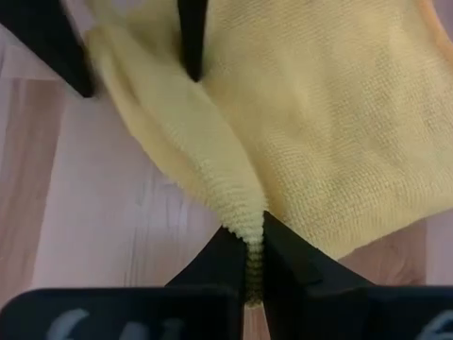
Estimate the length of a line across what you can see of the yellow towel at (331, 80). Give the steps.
True span: about 14.5 cm
Edge pixels: (151, 156), (444, 33)
Span in the image = sqrt((444 - 151)^2 + (156 - 33)^2) = 318 px
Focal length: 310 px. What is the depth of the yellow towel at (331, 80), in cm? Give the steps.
Depth = focal length * true span / span in the image = 310 * 14.5 / 318 = 14.1 cm
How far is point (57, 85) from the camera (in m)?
0.152
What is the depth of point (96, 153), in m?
0.146
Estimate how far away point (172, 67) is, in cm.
13.7
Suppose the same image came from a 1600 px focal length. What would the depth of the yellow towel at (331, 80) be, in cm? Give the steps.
Depth = focal length * true span / span in the image = 1600 * 14.5 / 318 = 73.0 cm
